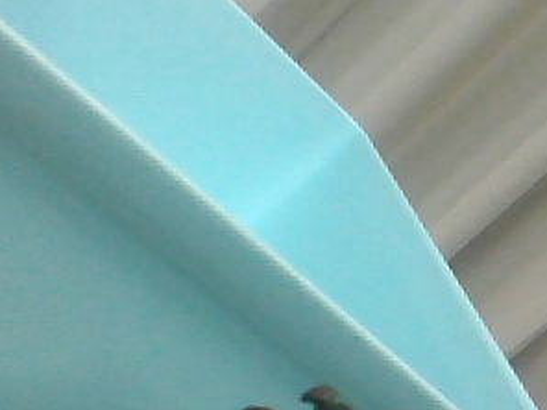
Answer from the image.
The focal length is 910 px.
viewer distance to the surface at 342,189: 45 centimeters
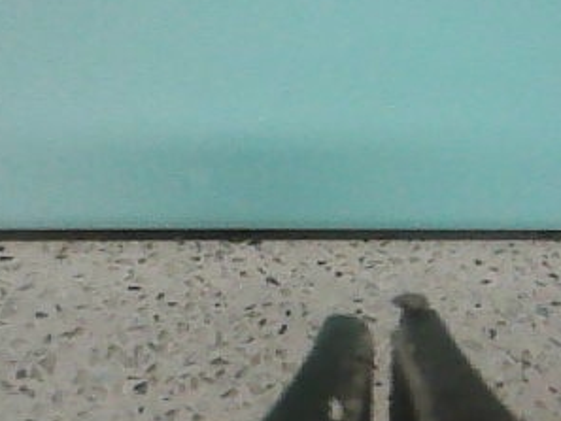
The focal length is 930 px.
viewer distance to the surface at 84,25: 16 centimeters
